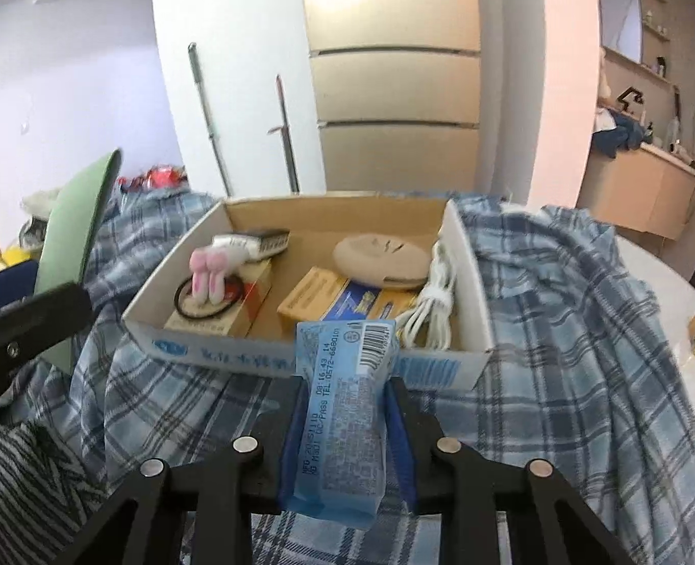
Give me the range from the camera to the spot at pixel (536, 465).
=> 6.1 centimetres
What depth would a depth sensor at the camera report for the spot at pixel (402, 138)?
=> 92.3 centimetres
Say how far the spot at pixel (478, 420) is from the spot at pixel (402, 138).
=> 94.2 centimetres
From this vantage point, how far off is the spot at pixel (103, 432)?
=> 14.8 centimetres
